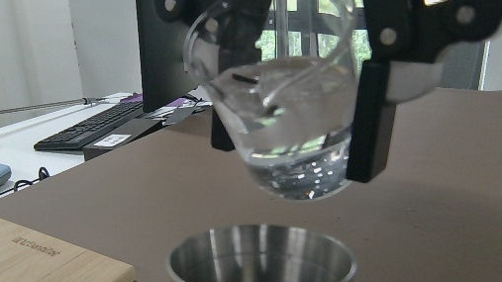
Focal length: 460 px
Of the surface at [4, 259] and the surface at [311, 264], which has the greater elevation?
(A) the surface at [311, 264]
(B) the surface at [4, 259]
A
